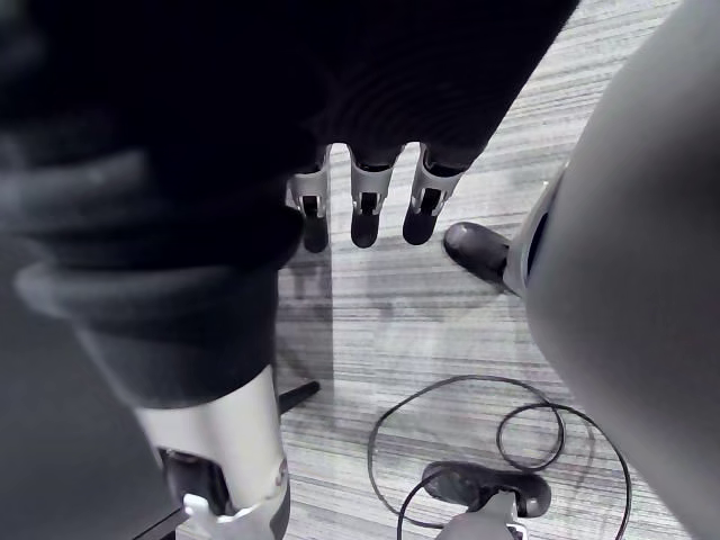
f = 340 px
At what distance from the camera does the surface at x=423, y=176 appear?
(A) 135 mm
(B) 52 mm
(C) 83 mm
(D) 219 mm
A
Need the farther of the surface at x=564, y=443 and the surface at x=705, y=150 from the camera.
(A) the surface at x=705, y=150
(B) the surface at x=564, y=443
B
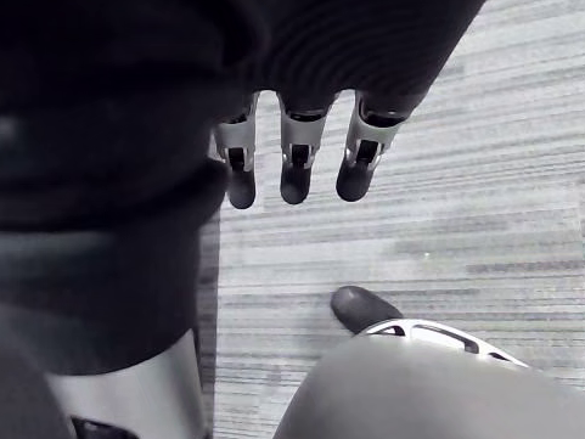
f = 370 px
At what distance from the camera does the surface at x=418, y=1 appear?
(A) 311 mm
(B) 116 mm
(C) 190 mm
(D) 71 mm
D
Need the farther of the surface at x=287, y=181 and the surface at x=212, y=384 from the camera.
(A) the surface at x=287, y=181
(B) the surface at x=212, y=384
B
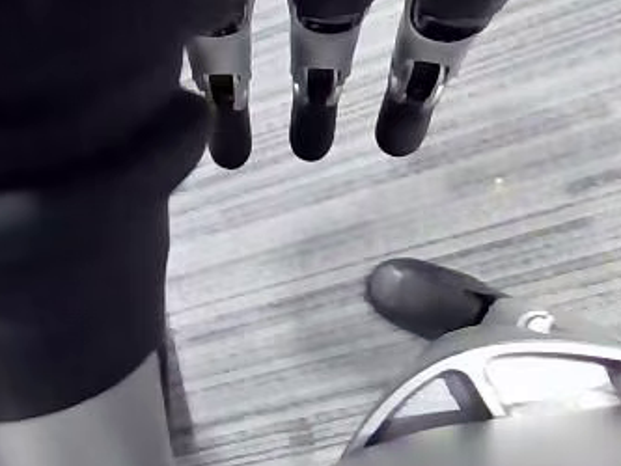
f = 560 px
At what distance from the camera does the surface at x=262, y=228 appear?
(A) 563 mm
(B) 385 mm
A
Need the farther of the surface at x=215, y=47 and the surface at x=297, y=405 from the camera.
(A) the surface at x=297, y=405
(B) the surface at x=215, y=47
A
